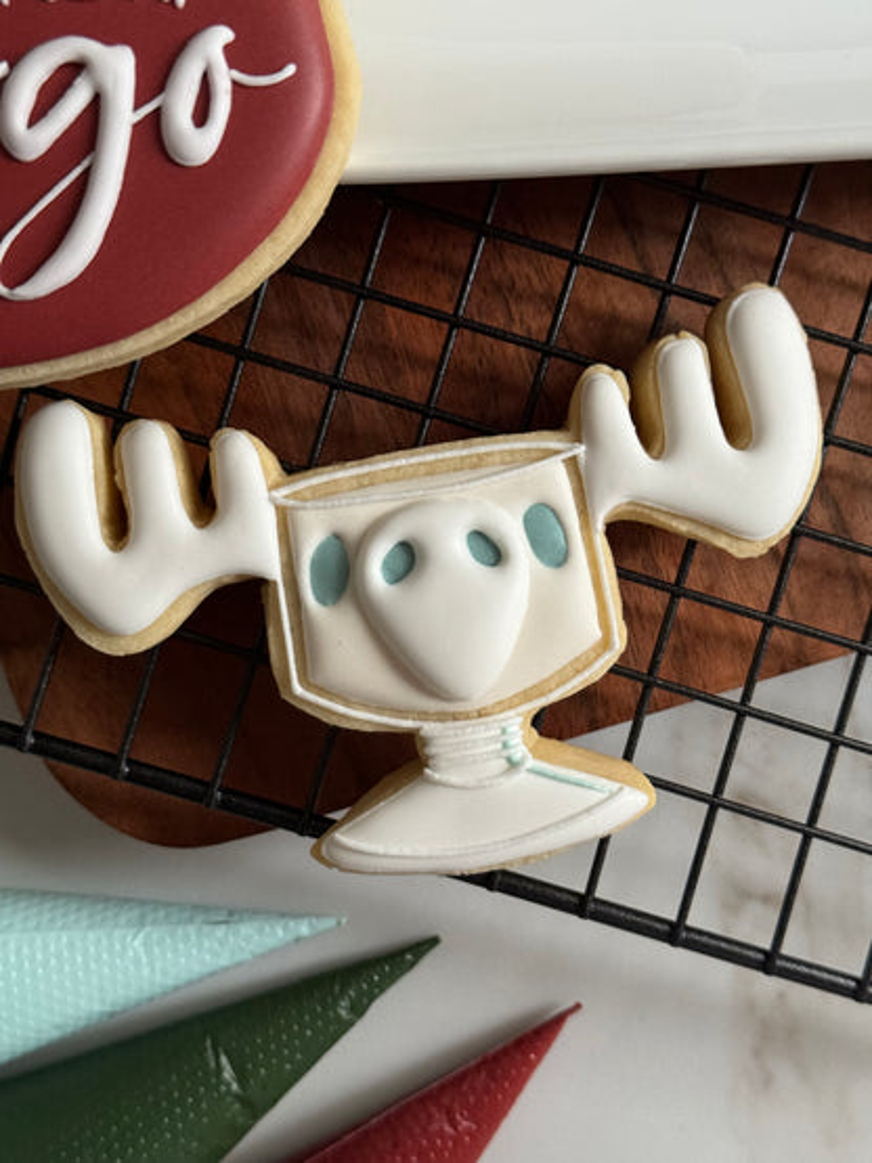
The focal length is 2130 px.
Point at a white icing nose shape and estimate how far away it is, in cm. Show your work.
Position in the image: (447, 591)
Opposite edges: (428, 501), (468, 700)
Size in pixels = √((468 − 428)² + (700 − 501)²) = 203 px
Real size ≈ 2.8 cm
Distance from the camera = focal length × real size / size in pixels = 2130 × 2.8 / 203 = 29.4 cm
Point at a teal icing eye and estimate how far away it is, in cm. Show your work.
Position in the image: (330, 571)
Opposite edges: (325, 604), (334, 533)
Size in pixels = √((334 − 325)² + (604 − 533)²) = 72 px
Real size ≈ 1.0 cm
Distance from the camera = focal length × real size / size in pixels = 2130 × 1.0 / 72 = 29.6 cm
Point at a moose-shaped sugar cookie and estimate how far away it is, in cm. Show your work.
Position in the image: (439, 575)
Opposite edges: (74, 625), (797, 512)
Size in pixels = √((797 − 74)² + (625 − 512)²) = 732 px
Real size ≈ 10.3 cm
Distance from the camera = focal length × real size / size in pixels = 2130 × 10.3 / 732 = 30.0 cm
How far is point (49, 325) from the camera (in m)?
0.295
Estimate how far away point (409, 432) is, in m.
0.331
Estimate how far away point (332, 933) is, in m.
0.359
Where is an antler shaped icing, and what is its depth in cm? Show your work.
Position in the image: (151, 527)
Opposite edges: (19, 501), (277, 547)
Size in pixels = √((277 − 19)² + (547 − 501)²) = 262 px
Real size ≈ 3.7 cm
Distance from the camera = focal length × real size / size in pixels = 2130 × 3.7 / 262 = 30.1 cm
